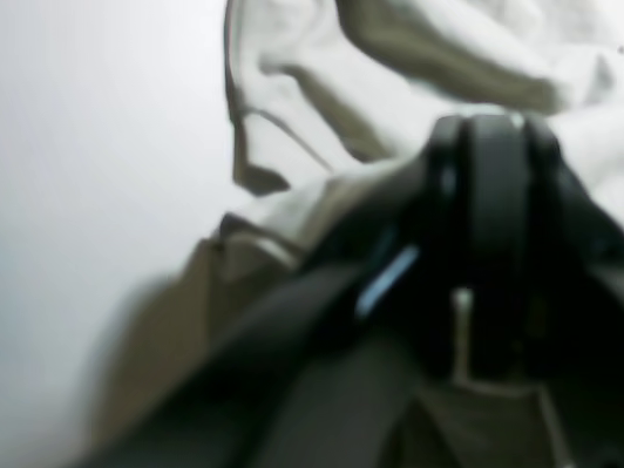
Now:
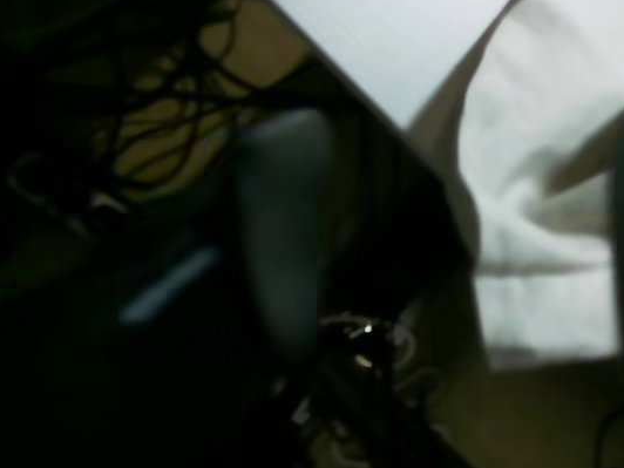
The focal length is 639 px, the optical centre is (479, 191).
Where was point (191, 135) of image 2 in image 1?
out of view
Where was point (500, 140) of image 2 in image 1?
out of view
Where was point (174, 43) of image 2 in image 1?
out of view
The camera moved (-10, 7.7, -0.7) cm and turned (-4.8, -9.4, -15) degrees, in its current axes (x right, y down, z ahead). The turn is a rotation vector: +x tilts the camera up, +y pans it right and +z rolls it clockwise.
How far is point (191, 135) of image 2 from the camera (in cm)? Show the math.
In image 1: out of view, so can't triangulate
Estimated depth ~ 83.0 cm
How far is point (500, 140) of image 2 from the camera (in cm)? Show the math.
In image 1: out of view, so can't triangulate
Estimated depth ~ 20.9 cm
